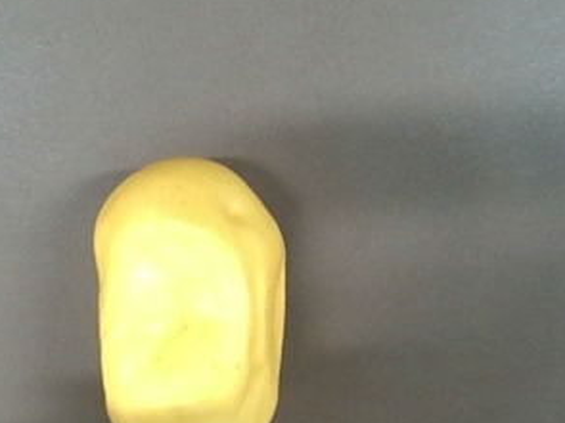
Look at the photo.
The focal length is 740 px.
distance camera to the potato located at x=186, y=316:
0.201 meters
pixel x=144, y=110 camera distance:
0.237 meters
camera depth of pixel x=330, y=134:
0.243 meters
